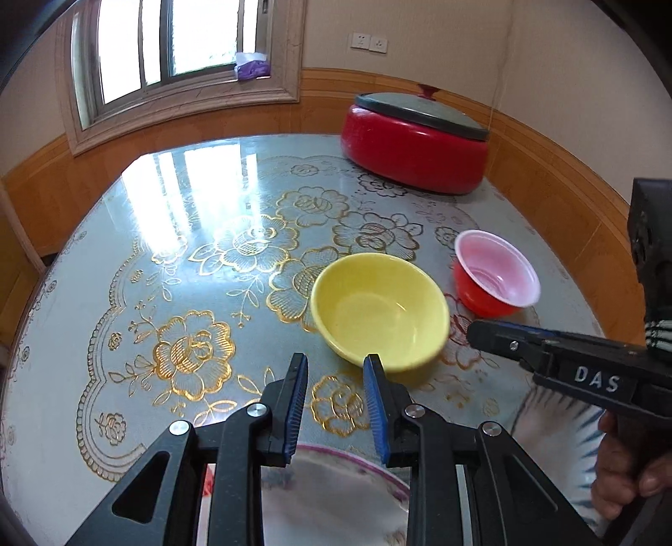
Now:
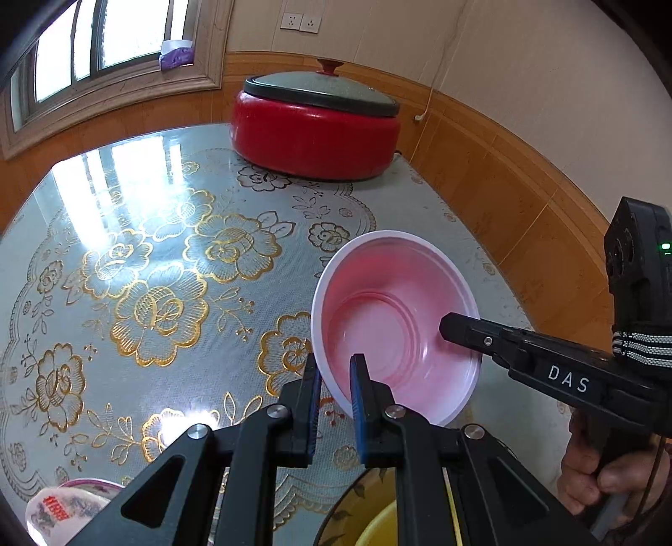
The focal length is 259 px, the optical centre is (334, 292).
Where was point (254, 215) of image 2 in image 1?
[387, 215]
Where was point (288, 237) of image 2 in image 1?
[421, 236]
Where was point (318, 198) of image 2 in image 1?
[433, 207]
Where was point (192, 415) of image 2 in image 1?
hidden
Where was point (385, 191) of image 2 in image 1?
[479, 205]
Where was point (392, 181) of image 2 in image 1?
[482, 197]
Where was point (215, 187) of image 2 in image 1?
[342, 189]
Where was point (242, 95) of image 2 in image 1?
[354, 109]
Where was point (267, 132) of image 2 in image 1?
[387, 145]
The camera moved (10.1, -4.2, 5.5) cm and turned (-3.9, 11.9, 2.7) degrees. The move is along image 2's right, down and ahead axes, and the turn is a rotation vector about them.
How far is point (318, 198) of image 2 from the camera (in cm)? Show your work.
Same point in image 1: (433, 207)
Lens distortion: too large to triangulate
Depth by eye ≈ 37.0 cm
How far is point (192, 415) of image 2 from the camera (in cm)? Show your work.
Same point in image 1: hidden, so can't triangulate
Depth by eye ≈ 16.7 cm
